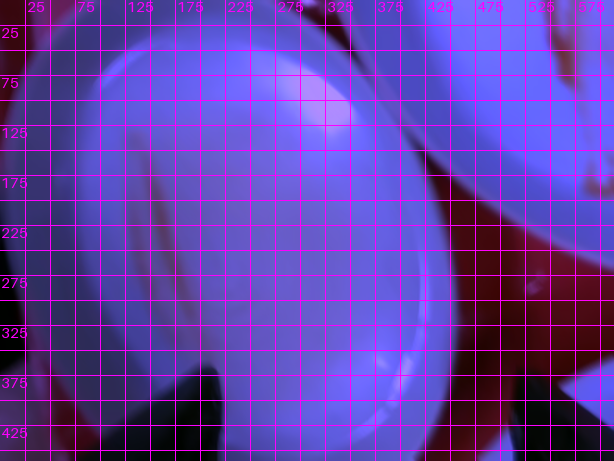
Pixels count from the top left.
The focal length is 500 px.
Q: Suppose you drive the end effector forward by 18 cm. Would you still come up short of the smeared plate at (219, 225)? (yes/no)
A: No
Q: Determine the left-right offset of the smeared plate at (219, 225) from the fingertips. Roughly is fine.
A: Left by 5 cm
